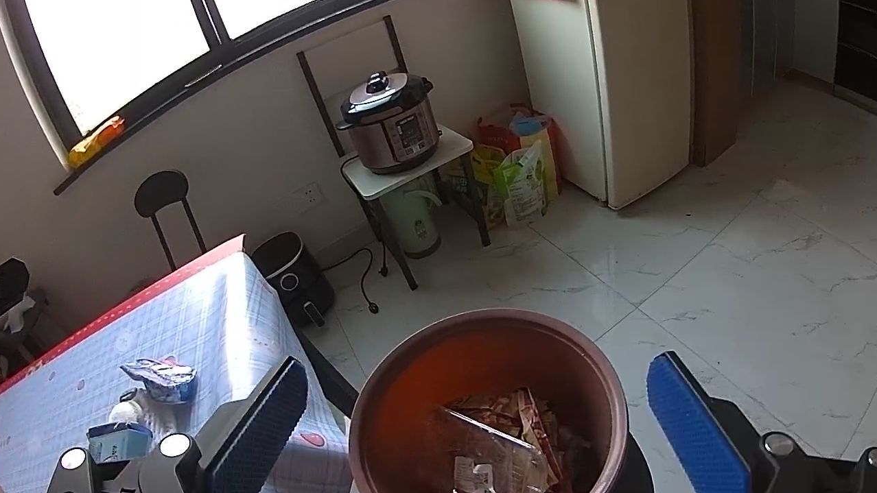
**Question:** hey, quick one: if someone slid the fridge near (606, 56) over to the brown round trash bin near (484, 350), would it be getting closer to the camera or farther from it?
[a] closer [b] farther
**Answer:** a

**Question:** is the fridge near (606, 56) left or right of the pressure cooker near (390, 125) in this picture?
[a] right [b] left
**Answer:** a

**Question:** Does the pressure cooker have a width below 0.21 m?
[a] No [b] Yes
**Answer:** a

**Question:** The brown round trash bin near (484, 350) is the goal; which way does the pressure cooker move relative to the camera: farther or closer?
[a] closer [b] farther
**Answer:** a

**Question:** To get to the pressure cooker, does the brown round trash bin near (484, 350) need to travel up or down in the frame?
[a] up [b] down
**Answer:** a

